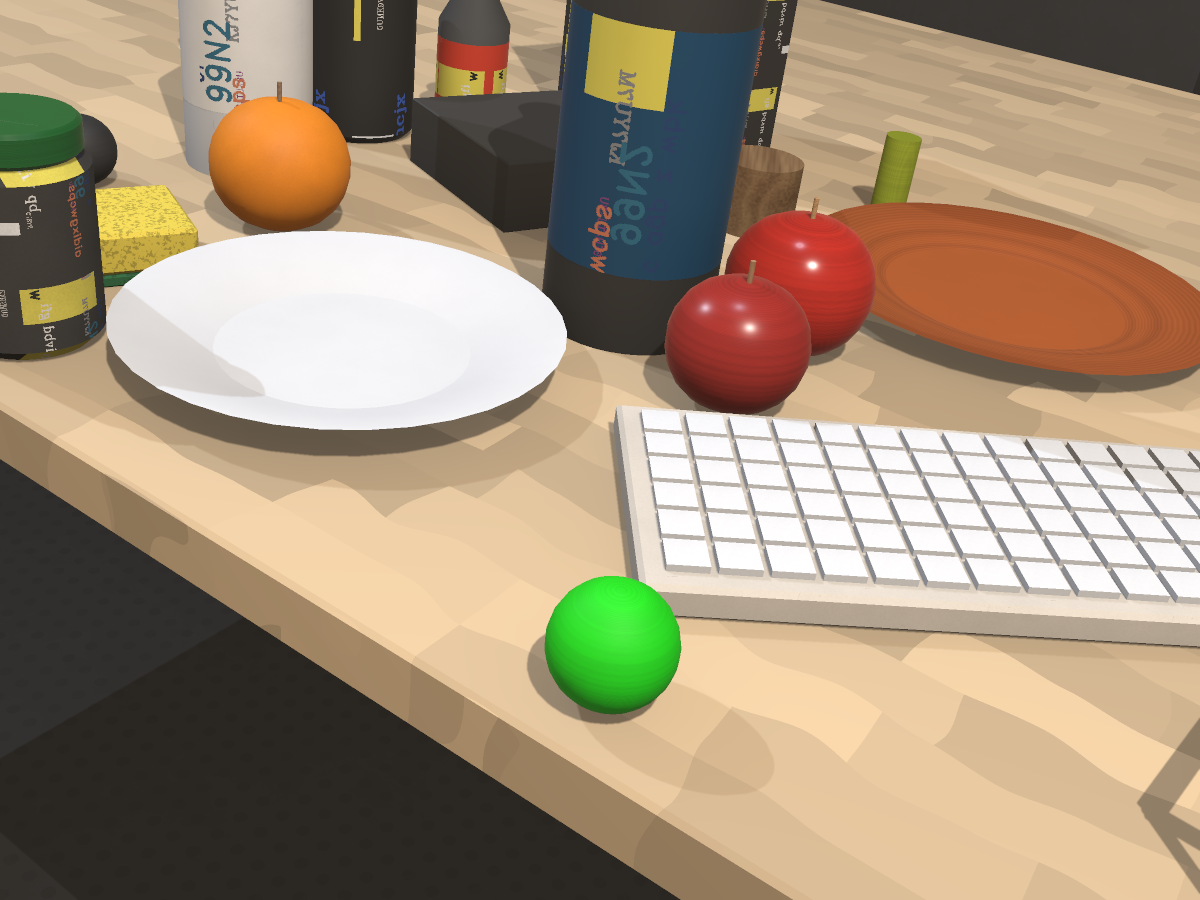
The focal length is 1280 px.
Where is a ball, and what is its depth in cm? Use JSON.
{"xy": [612, 645], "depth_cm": 37.9}
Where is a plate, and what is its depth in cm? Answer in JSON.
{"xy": [336, 330], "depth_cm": 60.2}
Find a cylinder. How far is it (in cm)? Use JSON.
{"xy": [763, 186], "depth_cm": 76.2}
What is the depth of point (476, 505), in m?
0.50
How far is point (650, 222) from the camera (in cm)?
59.0
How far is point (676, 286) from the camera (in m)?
0.61
